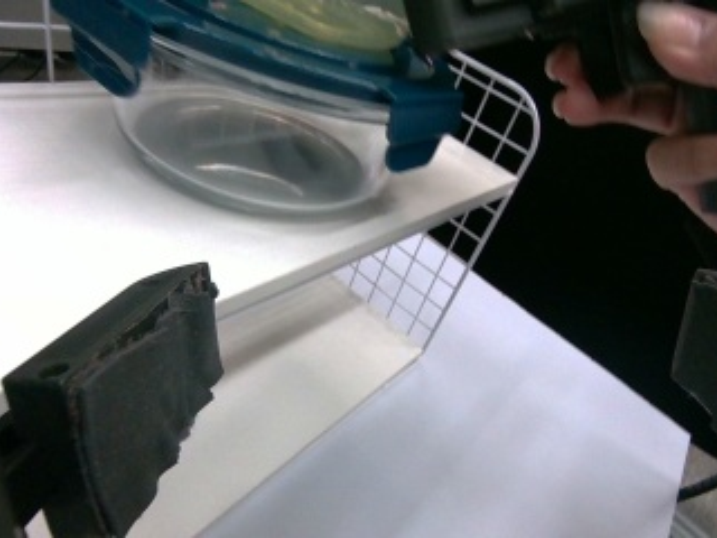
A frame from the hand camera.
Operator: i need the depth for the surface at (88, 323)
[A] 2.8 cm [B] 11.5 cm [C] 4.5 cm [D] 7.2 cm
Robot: D
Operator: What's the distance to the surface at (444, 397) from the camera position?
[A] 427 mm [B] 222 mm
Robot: A
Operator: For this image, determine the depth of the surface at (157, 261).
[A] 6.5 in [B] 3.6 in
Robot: A
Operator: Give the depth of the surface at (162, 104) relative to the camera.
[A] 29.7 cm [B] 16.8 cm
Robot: B
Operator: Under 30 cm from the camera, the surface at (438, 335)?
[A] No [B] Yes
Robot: A
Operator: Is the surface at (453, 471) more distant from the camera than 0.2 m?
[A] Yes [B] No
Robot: A
